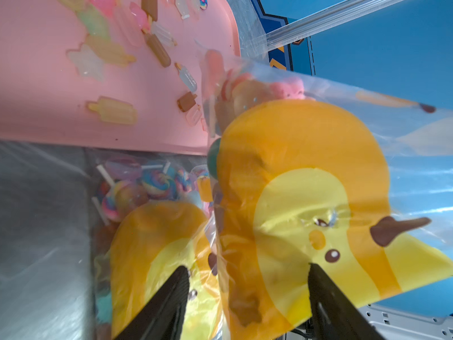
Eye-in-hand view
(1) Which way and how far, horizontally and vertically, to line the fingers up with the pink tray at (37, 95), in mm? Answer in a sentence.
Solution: Getting the TCP in line with the pink tray at (37, 95) takes 119 mm left and 74 mm up.
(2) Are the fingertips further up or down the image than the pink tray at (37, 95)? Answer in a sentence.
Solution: The fingertips are further down in the image.
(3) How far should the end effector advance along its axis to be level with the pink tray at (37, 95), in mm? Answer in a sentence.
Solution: Only counting the approach direction, the pink tray at (37, 95) is forward of the fingertip plane by 50 mm.
